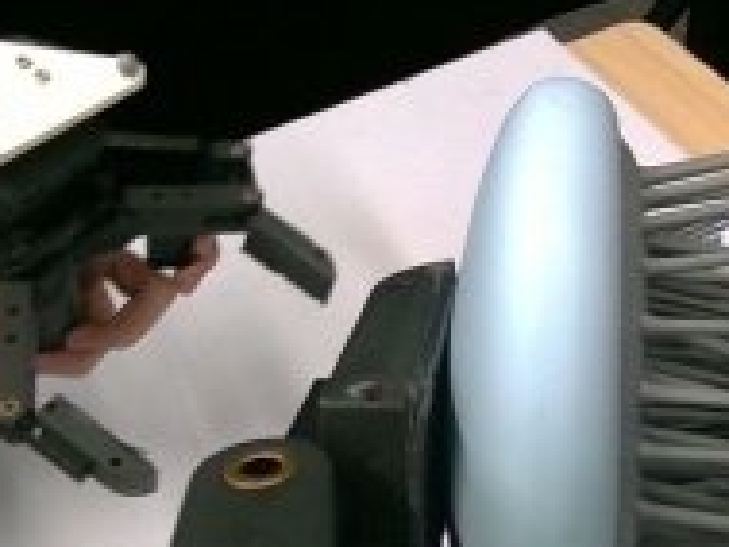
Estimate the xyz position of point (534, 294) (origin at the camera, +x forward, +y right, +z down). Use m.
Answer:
(0.073, 0.015, 0.002)

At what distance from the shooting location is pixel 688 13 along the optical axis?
144.8 centimetres

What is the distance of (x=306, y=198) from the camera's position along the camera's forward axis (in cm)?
56.4

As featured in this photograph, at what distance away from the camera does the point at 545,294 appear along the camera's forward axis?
72 mm

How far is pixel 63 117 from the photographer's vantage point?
0.268 metres

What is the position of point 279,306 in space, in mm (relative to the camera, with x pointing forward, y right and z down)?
(510, -47, 19)

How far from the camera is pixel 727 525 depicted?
7.7 cm

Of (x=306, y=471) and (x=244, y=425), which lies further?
(x=244, y=425)

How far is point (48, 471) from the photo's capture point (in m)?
0.465

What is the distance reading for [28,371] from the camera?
0.283 meters

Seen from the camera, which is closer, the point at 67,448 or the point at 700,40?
the point at 67,448

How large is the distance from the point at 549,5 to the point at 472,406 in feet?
4.419

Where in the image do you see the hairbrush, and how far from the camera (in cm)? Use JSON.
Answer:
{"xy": [541, 383], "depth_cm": 7.0}

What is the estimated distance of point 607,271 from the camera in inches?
2.92

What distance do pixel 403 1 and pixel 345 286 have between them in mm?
779

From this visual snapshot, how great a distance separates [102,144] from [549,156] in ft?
0.862

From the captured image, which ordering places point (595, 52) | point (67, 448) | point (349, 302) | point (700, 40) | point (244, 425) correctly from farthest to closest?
point (700, 40), point (595, 52), point (349, 302), point (244, 425), point (67, 448)

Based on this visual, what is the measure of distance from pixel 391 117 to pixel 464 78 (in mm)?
66
